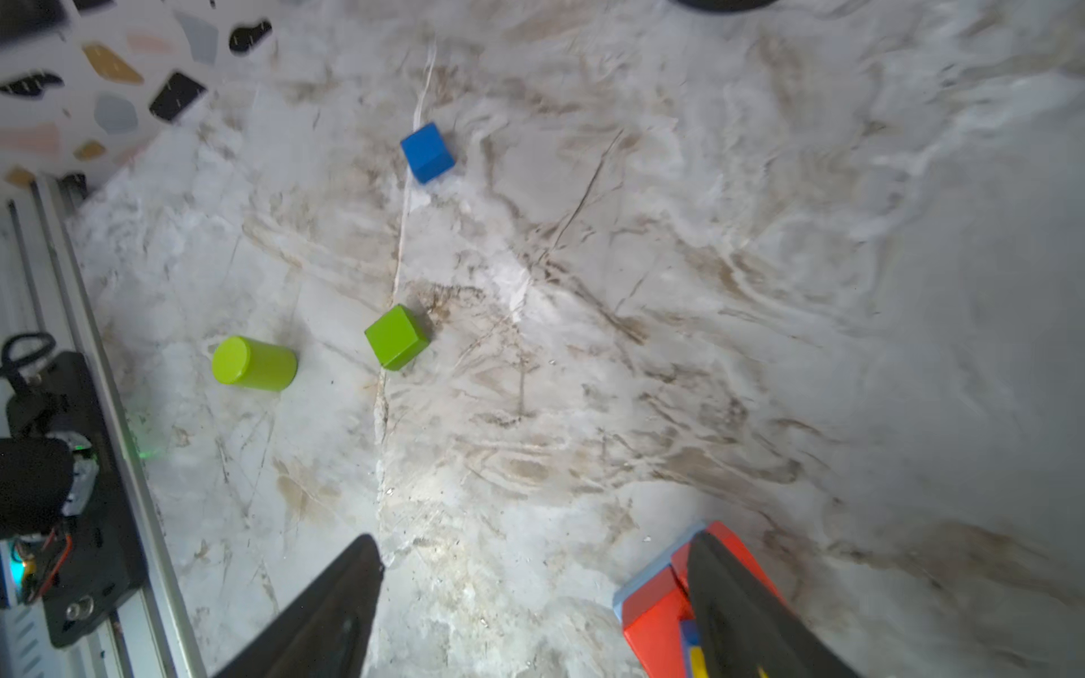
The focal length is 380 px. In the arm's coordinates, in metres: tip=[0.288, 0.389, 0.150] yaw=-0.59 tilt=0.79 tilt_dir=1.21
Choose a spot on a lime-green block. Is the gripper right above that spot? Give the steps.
Lime-green block: at (397, 340)
Where the gripper would land: (582, 500)
Error right in the picture ≈ -0.112 m
Error up in the picture ≈ 0.090 m
Picture right, in the arm's axes = (cos(yaw), sin(yaw)) = (cos(-0.59), sin(-0.59)) = (0.831, -0.556)
Picture up, in the arm's axes = (-sin(yaw), cos(yaw)) = (0.556, 0.831)
Move = error right × picture right + error up × picture up = -0.112 × (0.831, -0.556) + 0.090 × (0.556, 0.831) = (-0.043, 0.137) m
Target = tip + move = (0.288, 0.389) + (-0.043, 0.137) = (0.245, 0.526) m
Length of the move = √((-0.043)² + 0.137²) = 0.144 m
Lined up (within 0.02 m)? 0.144 ≥ 0.02, so no
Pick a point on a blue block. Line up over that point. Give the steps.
Blue block: at (427, 153)
Where the gripper would land: (582, 500)
Error right in the picture ≈ -0.098 m
Error up in the picture ≈ 0.217 m
Picture right, in the arm's axes = (cos(yaw), sin(yaw)) = (cos(-0.59), sin(-0.59)) = (0.831, -0.556)
Picture up, in the arm's axes = (-sin(yaw), cos(yaw)) = (0.556, 0.831)
Move = error right × picture right + error up × picture up = -0.098 × (0.831, -0.556) + 0.217 × (0.556, 0.831) = (0.039, 0.235) m
Target = tip + move = (0.288, 0.389) + (0.039, 0.235) = (0.327, 0.624) m
Length of the move = √(0.039² + 0.235²) = 0.238 m
Lined up to begin with (within 0.02 m)? 0.238 ≥ 0.02, so no
